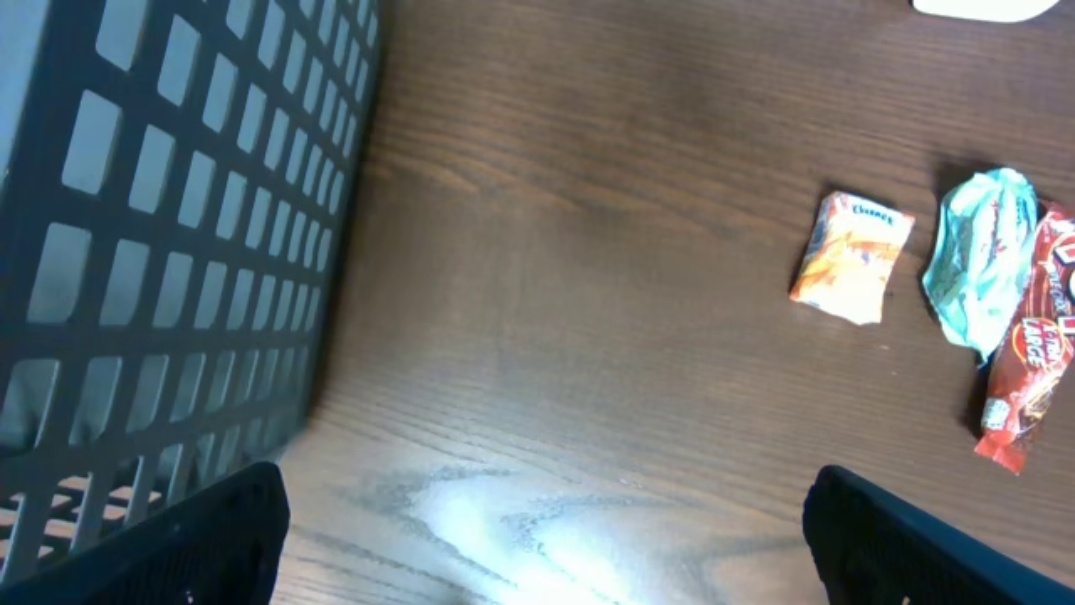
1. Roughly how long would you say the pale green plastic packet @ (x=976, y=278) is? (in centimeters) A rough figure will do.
11 cm
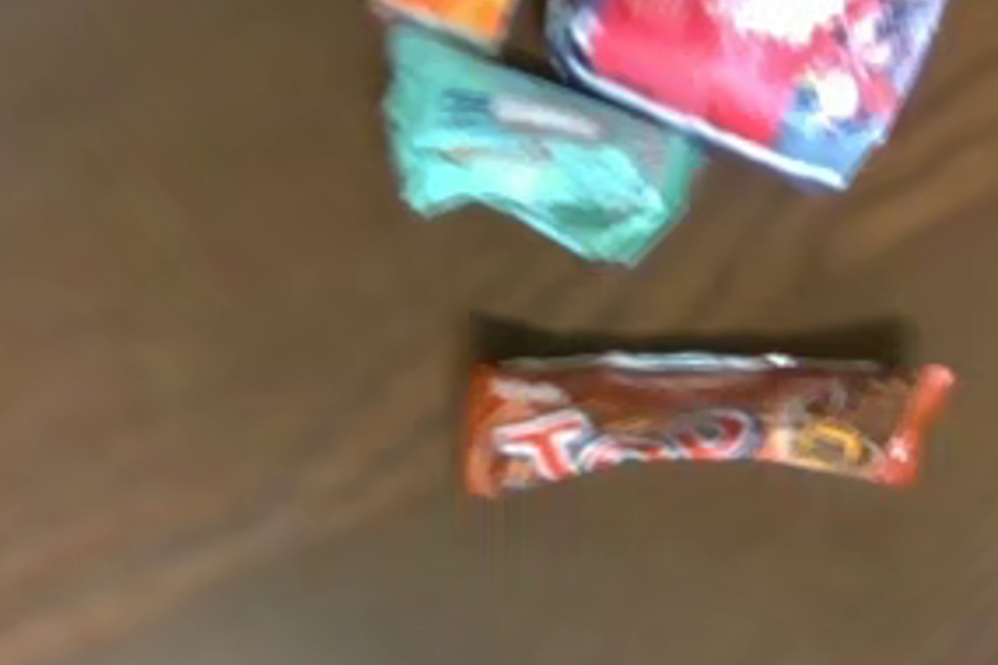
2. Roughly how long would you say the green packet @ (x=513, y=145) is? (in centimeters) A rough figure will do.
11 cm
